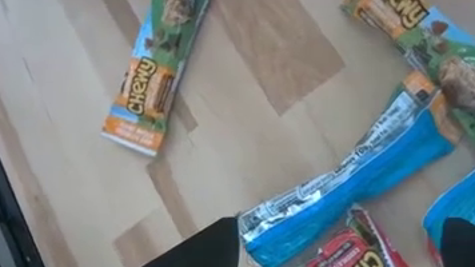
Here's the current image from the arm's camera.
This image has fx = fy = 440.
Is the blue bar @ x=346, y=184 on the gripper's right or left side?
right
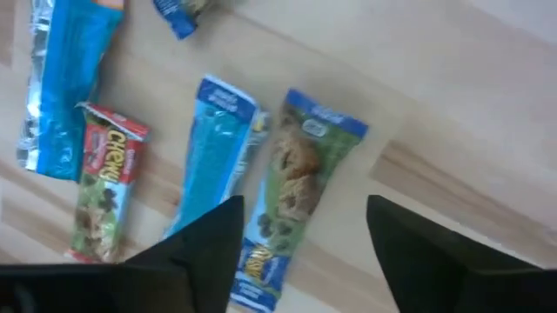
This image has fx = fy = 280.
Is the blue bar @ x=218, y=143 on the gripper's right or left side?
left
